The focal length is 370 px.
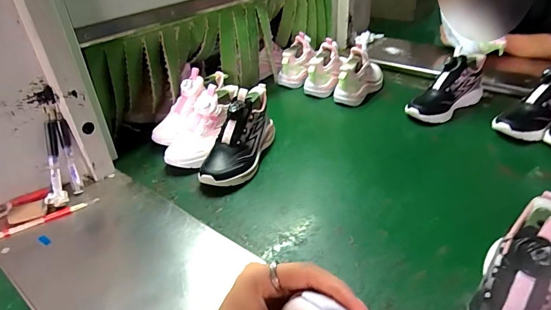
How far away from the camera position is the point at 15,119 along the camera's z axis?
587 mm

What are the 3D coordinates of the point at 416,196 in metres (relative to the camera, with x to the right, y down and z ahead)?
(0.251, 0.074, 0.657)

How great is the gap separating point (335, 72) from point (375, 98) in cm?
12.6

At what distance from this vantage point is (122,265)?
20.88 inches

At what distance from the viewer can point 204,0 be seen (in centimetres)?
77.2

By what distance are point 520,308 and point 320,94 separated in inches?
27.87

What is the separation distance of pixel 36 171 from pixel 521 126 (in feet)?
3.020

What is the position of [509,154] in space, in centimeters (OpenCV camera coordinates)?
(47.7, -0.1, 75.4)

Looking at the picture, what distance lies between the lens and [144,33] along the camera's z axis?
705 mm

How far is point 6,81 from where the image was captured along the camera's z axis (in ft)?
1.854

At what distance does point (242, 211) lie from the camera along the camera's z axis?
0.646 meters

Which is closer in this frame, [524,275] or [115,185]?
[524,275]

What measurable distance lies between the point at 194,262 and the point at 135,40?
0.429 metres

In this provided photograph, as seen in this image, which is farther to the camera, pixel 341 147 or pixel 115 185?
pixel 341 147

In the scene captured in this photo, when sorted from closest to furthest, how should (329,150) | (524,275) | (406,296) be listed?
(524,275) → (406,296) → (329,150)

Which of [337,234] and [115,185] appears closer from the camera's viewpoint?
[337,234]

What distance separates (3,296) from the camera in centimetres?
120.7

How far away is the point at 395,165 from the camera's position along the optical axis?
745 millimetres

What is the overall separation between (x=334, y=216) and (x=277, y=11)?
60.9 cm

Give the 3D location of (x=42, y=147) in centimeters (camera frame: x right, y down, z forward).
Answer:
(-39.1, -1.3, 62.0)

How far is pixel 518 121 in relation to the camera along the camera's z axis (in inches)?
30.01

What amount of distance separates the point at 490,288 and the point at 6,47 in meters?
0.760

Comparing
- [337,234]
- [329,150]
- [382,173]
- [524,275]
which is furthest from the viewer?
[329,150]
